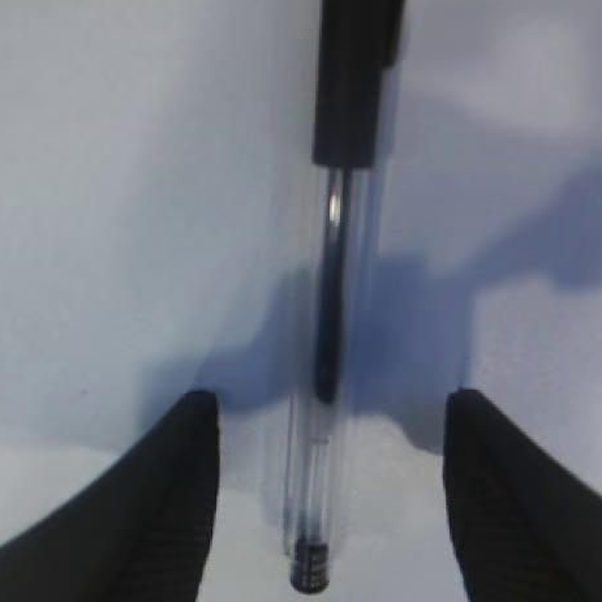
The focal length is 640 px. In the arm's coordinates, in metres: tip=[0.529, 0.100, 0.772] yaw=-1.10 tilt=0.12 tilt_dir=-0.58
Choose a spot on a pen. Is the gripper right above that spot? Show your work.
Pen: pixel (332, 304)
Going straight down, the gripper lands at: (332, 437)
Offset right in the image ≈ -0.001 m
Offset up in the image ≈ 0.027 m
Image right, in the arm's axes = (cos(yaw), sin(yaw)) = (cos(-1.10), sin(-1.10)) = (0.454, -0.891)
Image up, in the arm's axes = (-sin(yaw), cos(yaw)) = (0.891, 0.454)
Move = offset right * image right + offset up * image up = -0.001 * (0.454, -0.891) + 0.027 * (0.891, 0.454) = (0.024, 0.013) m
Goal = tip + move = (0.529, 0.100) + (0.024, 0.013) = (0.553, 0.113) m
Distance to move = sqrt(0.024^2 + 0.013^2) = 0.027 m
Lined up (within 0.02 m)? 0.027 >= 0.02, so no
